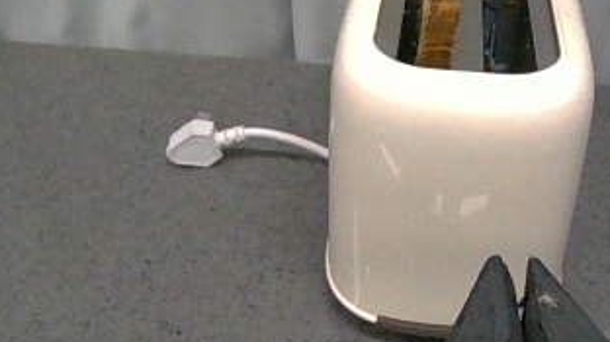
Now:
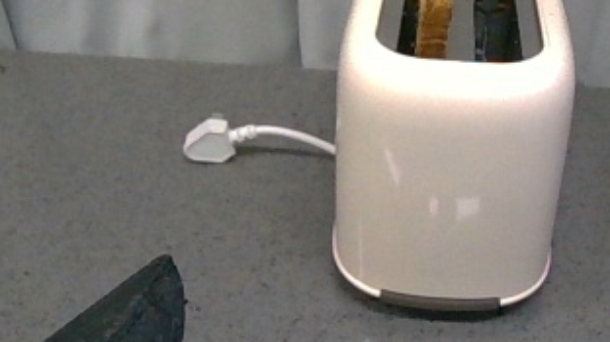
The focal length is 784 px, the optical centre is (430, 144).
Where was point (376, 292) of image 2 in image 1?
[372, 317]
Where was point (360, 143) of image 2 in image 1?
[356, 156]
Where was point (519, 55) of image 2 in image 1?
[532, 62]
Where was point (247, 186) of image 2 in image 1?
[234, 193]
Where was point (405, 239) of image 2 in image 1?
[404, 263]
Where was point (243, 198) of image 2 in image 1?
[230, 206]
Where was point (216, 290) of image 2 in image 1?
[198, 311]
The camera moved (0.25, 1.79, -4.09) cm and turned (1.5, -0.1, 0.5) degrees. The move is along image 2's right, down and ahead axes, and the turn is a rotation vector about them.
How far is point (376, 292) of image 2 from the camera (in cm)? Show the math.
In image 1: (372, 317)
Lens distortion: small
Corrected for the turn = (372, 317) rotated by (-1.5, 0.1, -0.5) degrees = (375, 339)
Parallax in y = 339 - 292 = 47 px
Pixels from centre = 339 - 144 = 195 px
Depth = (focal length * move down - pixels from centre * move ahead) / parallax = (784 * 1.79 - 195 * (-4.09)) / 47 = (1403.36 - (-797.55)) / 47 = 2200.91 / 47 = 46.8 cm
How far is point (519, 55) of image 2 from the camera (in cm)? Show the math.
In image 1: (532, 62)
Lens distortion: small
Corrected for the turn = (532, 62) rotated by (-1.5, 0.1, -0.5) degrees = (533, 82)
Parallax in y = 82 - 55 = 27 px
Pixels from centre = 82 - 144 = -62 px
Depth = (focal length * move down - pixels from centre * move ahead) / parallax = (784 * 1.79 - (-62) * (-4.09)) / 27 = (1403.36 - 253.58) / 27 = 1149.78 / 27 = 42.6 cm
